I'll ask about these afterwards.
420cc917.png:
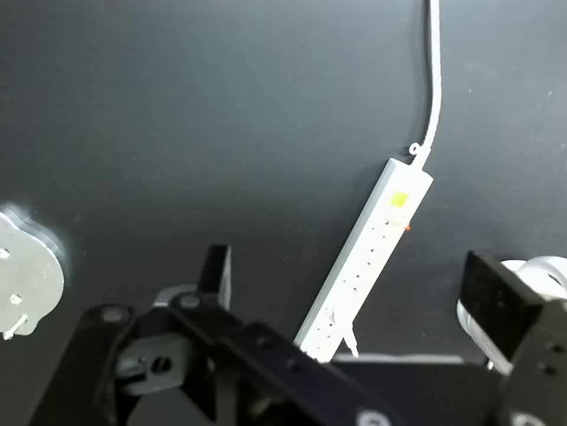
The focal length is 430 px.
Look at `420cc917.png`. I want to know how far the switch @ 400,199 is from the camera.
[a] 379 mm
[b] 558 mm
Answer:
[b] 558 mm
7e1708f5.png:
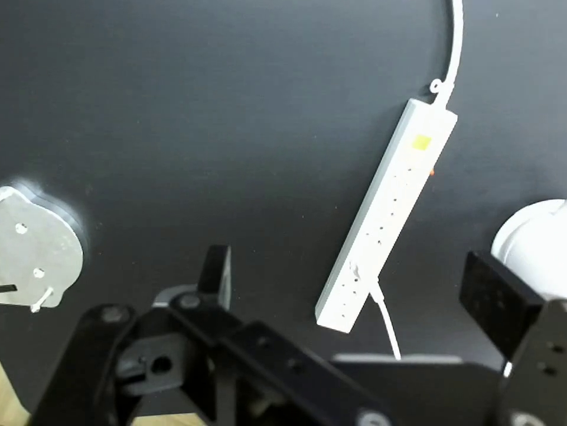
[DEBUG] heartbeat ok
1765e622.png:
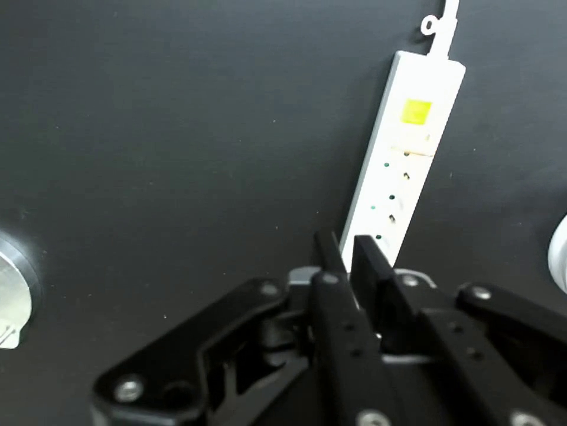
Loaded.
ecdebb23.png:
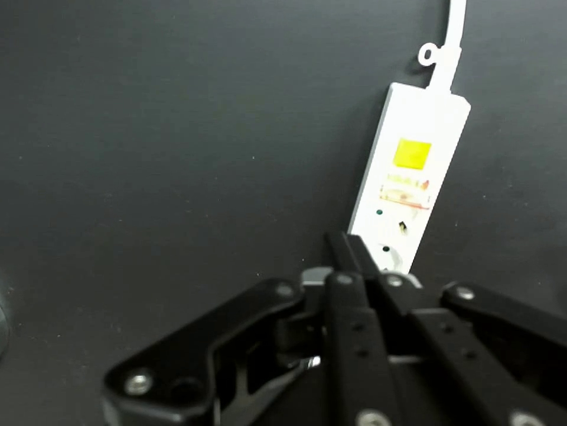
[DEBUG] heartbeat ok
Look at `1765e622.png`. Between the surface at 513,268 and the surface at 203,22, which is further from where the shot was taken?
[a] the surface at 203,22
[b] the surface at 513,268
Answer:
[b] the surface at 513,268
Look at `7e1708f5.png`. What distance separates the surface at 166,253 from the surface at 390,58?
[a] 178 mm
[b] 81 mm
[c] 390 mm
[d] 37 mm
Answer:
[c] 390 mm
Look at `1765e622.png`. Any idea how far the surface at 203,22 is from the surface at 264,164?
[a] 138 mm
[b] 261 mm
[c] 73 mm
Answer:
[a] 138 mm
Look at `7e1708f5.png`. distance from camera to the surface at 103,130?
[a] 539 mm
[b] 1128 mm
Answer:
[a] 539 mm
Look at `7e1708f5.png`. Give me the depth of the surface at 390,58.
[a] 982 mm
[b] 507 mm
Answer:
[b] 507 mm
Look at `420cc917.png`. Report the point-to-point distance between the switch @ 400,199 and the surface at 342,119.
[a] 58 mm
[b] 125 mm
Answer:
[b] 125 mm
